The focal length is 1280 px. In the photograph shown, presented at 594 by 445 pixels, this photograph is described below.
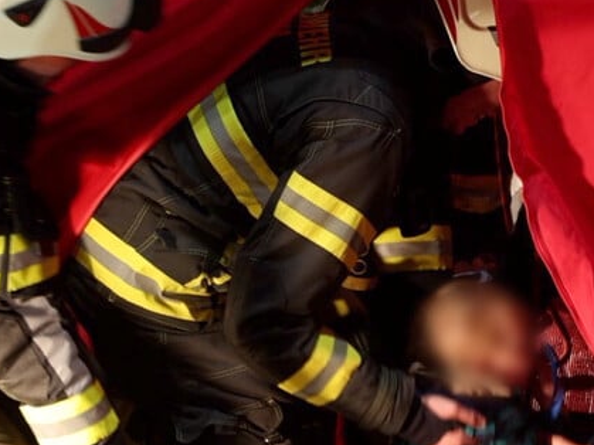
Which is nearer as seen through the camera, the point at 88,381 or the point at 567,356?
the point at 88,381

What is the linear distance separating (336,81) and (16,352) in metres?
0.85

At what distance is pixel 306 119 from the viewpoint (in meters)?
2.69

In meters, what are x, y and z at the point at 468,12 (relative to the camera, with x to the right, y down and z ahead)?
(0.37, -0.45, 2.75)

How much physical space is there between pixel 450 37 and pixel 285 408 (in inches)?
40.6

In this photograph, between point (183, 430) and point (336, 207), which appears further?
point (183, 430)

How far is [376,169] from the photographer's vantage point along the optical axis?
263cm

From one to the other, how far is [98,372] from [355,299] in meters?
0.76

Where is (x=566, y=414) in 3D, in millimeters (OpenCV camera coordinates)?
(670, 478, 3143)

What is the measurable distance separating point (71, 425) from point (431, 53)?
1.11 meters

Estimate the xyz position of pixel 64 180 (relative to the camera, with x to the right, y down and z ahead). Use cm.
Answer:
(-49, -9, 274)

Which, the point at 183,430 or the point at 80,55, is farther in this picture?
the point at 183,430

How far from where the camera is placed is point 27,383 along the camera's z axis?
251 centimetres

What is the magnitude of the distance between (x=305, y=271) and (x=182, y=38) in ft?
1.74

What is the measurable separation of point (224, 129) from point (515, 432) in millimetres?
983

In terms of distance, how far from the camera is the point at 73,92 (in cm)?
267

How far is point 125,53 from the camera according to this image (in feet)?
8.55

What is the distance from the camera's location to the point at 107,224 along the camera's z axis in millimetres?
2846

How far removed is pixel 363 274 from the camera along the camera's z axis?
123 inches

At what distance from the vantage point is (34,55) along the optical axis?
8.17 ft

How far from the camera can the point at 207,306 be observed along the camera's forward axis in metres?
2.98
